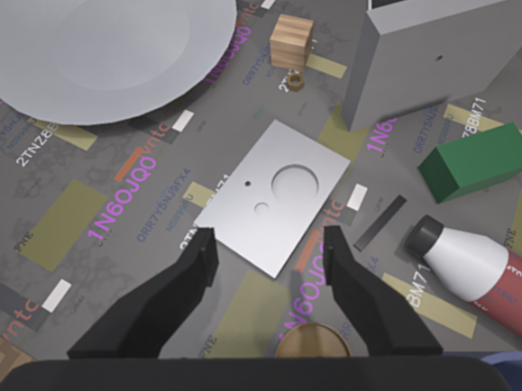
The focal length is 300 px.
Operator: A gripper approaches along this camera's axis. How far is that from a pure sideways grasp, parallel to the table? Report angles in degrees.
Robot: 68°
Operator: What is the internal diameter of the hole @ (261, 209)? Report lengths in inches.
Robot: 0.5 inches
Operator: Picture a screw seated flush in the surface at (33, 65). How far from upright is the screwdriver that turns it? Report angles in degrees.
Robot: 19°
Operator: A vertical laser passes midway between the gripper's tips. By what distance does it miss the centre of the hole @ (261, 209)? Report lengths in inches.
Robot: 1.9 inches
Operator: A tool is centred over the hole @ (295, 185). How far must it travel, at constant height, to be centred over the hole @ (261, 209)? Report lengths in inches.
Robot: 1.3 inches
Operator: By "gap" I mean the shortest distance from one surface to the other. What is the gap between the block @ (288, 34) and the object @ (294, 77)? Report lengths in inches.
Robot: 0.4 inches
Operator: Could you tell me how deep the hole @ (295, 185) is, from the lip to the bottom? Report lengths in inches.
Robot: 0.3 inches
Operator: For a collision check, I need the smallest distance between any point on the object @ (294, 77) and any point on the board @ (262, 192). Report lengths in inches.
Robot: 1.8 inches
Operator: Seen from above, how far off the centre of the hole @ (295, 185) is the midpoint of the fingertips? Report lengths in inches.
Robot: 2.7 inches
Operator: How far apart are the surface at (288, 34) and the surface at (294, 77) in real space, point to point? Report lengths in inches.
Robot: 1.5 inches
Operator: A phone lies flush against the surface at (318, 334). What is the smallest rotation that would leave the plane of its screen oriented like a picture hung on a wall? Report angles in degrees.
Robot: 90°
